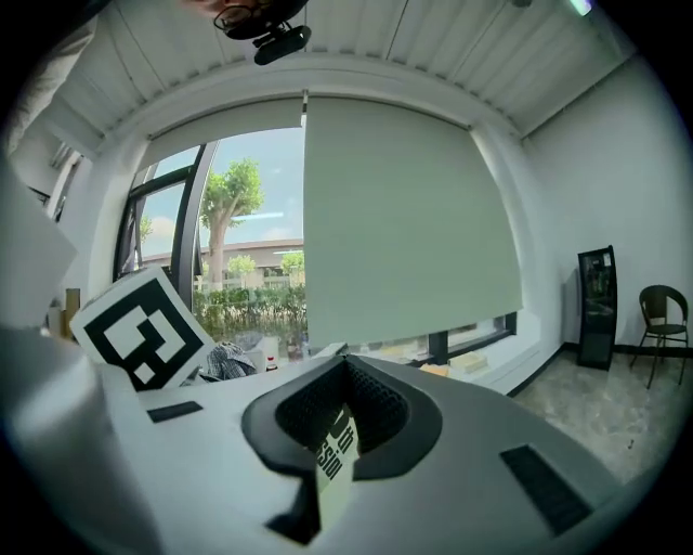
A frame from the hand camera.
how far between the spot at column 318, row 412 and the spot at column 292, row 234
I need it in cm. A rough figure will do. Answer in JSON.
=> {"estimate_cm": 96}
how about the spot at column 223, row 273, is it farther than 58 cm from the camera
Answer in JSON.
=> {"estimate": true}
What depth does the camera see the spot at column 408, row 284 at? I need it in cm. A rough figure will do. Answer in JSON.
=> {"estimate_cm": 87}
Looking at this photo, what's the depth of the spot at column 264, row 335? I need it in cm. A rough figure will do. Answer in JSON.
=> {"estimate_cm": 95}
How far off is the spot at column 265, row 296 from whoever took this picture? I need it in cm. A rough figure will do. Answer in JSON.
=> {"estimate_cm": 96}
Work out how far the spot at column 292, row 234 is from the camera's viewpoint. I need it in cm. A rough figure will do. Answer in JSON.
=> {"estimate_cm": 94}
